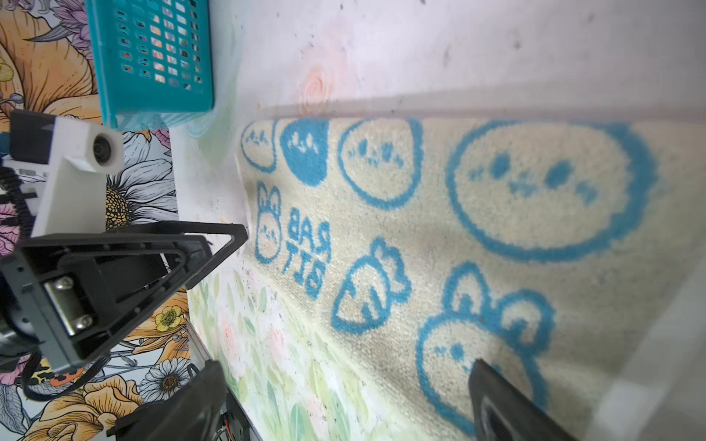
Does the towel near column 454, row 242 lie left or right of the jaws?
right

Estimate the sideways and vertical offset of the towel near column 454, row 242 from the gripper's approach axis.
45 mm right; 39 mm up

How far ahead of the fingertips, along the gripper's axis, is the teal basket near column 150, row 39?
about 251 mm

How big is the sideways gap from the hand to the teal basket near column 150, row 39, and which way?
196 mm left

